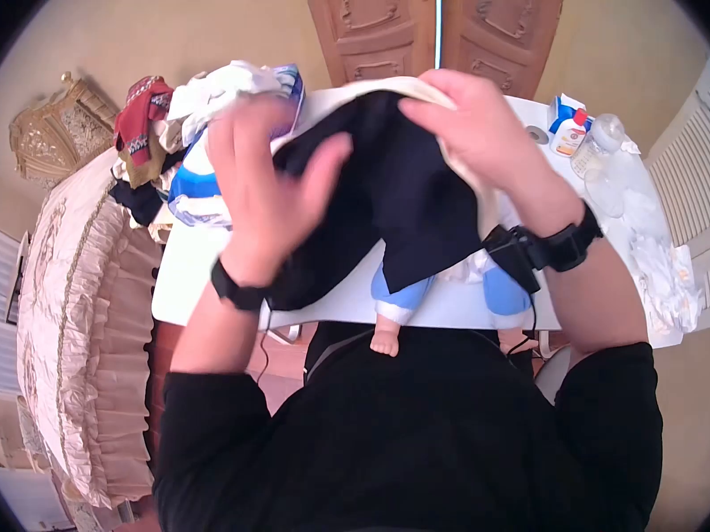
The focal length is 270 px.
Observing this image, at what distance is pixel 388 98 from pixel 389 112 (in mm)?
13

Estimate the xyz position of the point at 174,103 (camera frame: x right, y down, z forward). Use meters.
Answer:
(-0.338, -0.309, 0.361)

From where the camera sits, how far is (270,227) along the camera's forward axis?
197 mm

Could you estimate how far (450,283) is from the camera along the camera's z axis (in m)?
0.373

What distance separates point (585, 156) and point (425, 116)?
44.2 cm

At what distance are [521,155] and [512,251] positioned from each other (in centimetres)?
8.3

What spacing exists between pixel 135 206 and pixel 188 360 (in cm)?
98.6

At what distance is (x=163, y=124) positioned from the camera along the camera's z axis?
0.628 metres

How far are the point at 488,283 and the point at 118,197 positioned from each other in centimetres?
127.7

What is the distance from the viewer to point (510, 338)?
327mm

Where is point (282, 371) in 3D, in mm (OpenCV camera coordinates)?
(-313, 451, 1081)

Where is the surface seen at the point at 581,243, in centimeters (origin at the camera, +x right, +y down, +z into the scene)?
(17.2, -1.9, 15.4)

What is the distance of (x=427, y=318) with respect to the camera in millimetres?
376

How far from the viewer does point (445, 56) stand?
2.386 ft

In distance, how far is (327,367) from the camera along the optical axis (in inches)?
20.54

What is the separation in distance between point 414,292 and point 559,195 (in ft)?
0.703

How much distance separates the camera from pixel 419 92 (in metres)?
0.170

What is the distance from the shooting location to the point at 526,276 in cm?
20.6
